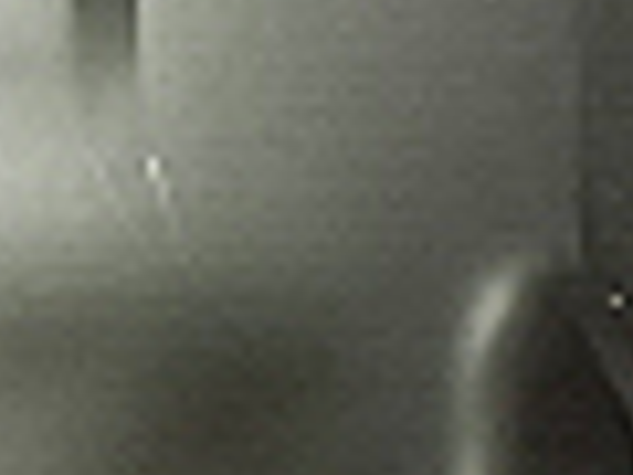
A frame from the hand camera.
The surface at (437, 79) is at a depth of 25 cm.
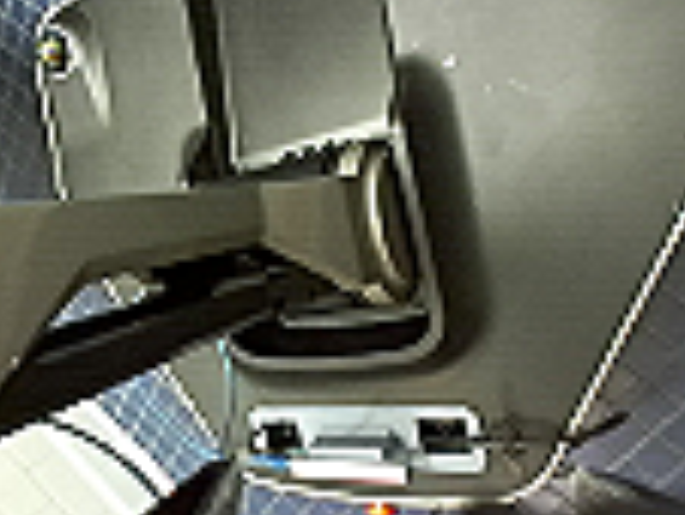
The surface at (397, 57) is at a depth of 41 cm.
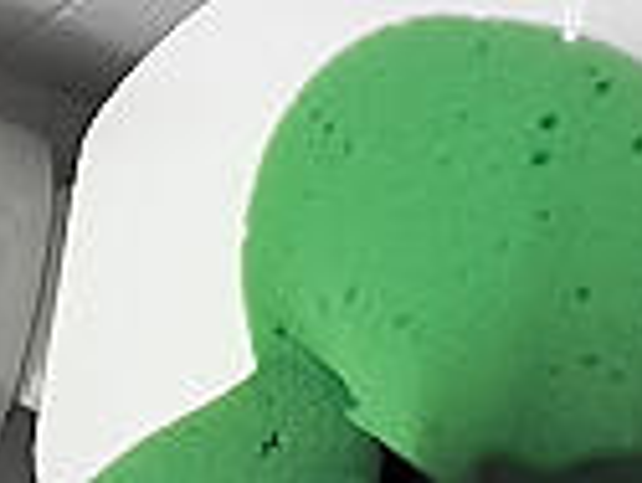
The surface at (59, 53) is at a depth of 53 cm.
